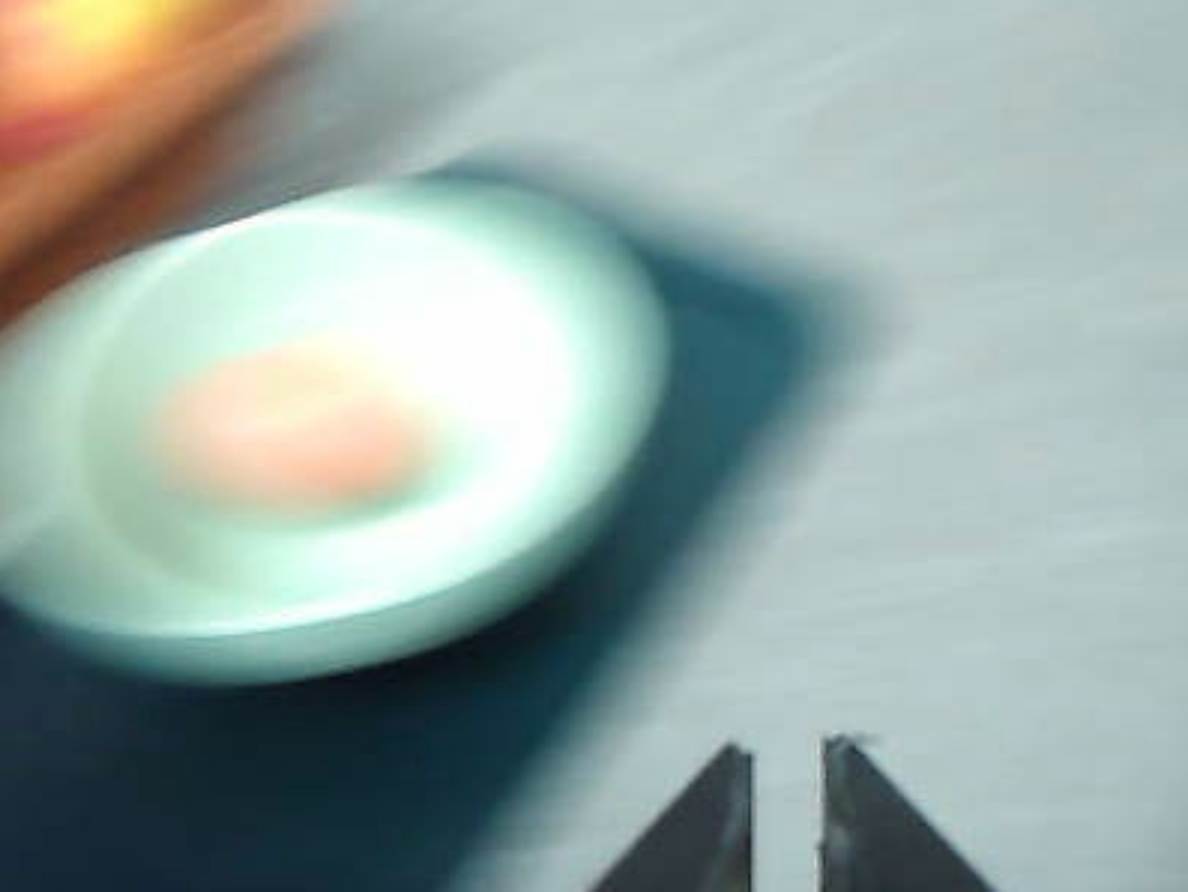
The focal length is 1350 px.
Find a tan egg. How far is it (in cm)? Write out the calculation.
Location: (291, 429)
Edges: (166, 463), (410, 402)
Apparent size = √((410 − 166)² + (463 − 402)²) = 252 px
True size ≈ 6.2 cm
Depth = focal length × true size ÷ apparent size = 1350 × 6.2 ÷ 252 = 33.2 cm
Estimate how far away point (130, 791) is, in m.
0.310
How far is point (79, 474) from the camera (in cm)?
33.2
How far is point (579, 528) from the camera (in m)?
0.369
